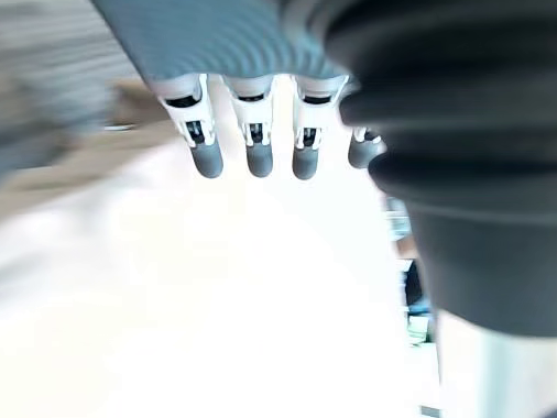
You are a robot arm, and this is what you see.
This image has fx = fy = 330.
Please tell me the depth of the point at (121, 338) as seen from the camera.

162 mm

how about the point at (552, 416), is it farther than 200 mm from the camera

no

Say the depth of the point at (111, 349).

159 mm

